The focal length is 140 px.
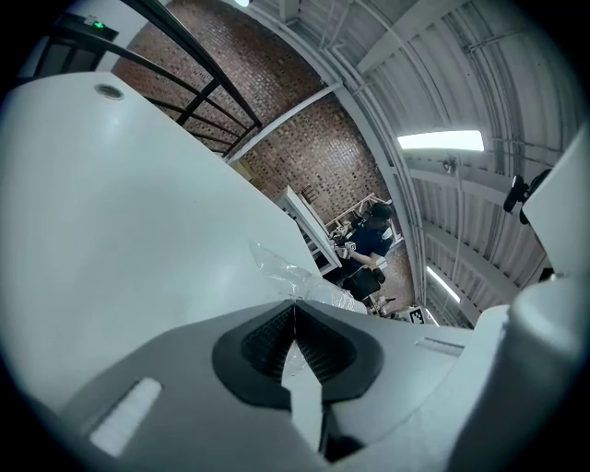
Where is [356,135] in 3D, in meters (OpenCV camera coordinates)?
(1.101, -1.756, 2.100)

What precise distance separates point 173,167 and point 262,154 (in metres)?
2.40

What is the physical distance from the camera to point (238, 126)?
191.7 centimetres

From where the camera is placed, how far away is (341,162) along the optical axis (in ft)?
7.67

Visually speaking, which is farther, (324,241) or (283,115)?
(283,115)

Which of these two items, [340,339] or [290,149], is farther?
[290,149]

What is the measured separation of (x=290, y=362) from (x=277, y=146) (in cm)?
260.4

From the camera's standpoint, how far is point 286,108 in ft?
6.07

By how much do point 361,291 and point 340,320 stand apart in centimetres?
281.2

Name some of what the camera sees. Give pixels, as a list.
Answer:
- crinkled film (287, 277)

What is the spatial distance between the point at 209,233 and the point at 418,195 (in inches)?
145.63

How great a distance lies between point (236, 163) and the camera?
198.0 cm

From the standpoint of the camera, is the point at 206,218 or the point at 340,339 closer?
the point at 340,339

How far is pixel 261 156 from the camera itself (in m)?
2.20

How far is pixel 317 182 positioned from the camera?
249.4cm

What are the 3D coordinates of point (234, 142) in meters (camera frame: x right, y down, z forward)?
(-0.945, -1.422, 1.883)

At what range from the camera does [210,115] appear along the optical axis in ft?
5.75

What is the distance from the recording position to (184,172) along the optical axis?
7.36 inches
